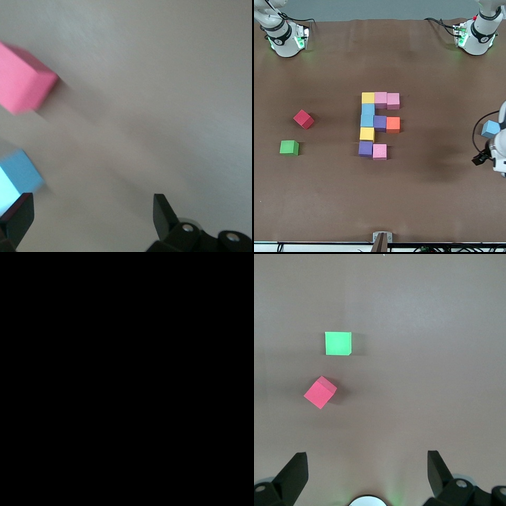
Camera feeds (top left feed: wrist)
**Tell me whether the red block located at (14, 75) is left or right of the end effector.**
Should be left.

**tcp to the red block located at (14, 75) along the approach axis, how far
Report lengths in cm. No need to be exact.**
The red block located at (14, 75): 8 cm.

